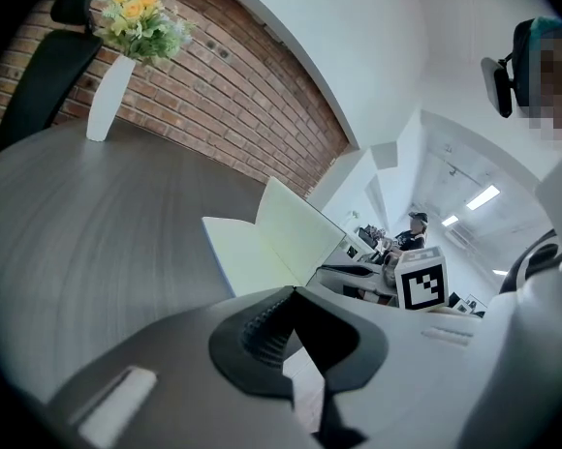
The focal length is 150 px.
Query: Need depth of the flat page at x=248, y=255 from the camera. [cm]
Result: 27.5 centimeters
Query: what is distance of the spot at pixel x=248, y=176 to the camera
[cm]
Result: 83.2 centimeters
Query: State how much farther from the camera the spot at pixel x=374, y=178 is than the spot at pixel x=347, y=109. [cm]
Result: 79.4 centimeters
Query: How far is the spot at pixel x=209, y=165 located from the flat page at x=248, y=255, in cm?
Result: 48.4 centimeters
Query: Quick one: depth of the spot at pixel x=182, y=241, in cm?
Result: 20.8 centimeters
